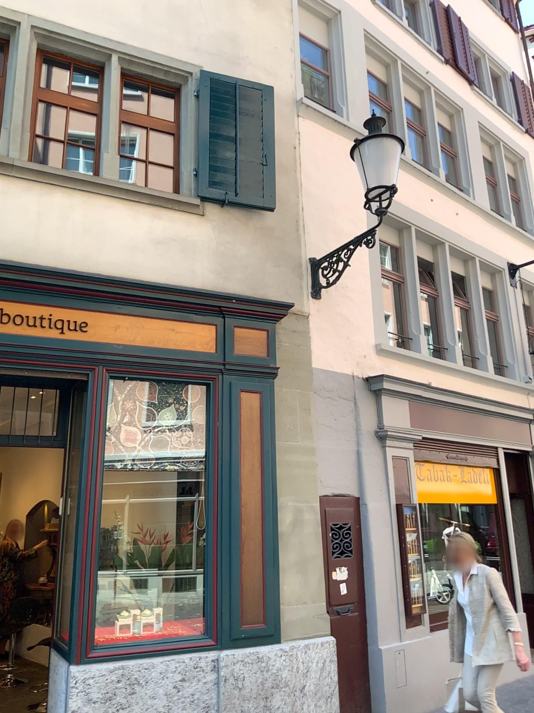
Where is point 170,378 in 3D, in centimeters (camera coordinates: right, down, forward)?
(-81, 20, 490)

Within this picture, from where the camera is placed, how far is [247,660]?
4445 millimetres

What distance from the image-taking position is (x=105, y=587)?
460cm

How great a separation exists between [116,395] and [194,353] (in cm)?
72

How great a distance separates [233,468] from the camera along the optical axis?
482 centimetres

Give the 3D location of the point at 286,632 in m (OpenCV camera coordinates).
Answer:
(0.14, 2.17, 4.66)

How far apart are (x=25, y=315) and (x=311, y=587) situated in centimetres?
314

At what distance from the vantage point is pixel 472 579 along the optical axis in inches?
176

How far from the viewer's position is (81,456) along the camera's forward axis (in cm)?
445

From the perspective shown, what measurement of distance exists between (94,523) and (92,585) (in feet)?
1.37

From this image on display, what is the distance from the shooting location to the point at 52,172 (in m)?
4.85

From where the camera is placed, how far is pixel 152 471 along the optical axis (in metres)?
4.84

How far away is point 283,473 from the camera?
498cm

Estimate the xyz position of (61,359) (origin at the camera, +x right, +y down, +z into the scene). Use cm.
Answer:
(-157, 4, 451)

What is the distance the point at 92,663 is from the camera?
407 centimetres

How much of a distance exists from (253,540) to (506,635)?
199 centimetres

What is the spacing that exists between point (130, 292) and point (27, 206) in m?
1.05
